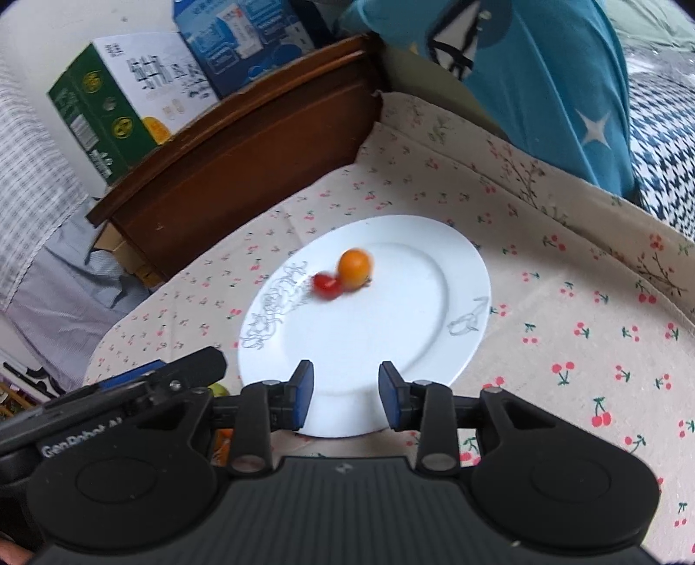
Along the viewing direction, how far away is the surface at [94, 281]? 55.1 centimetres
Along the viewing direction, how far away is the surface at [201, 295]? 37.2 centimetres
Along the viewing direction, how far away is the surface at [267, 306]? 28.9 centimetres
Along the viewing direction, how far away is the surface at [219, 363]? 14.8 centimetres
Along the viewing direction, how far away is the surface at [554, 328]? 17.1 centimetres
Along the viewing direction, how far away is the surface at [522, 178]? 19.4 centimetres
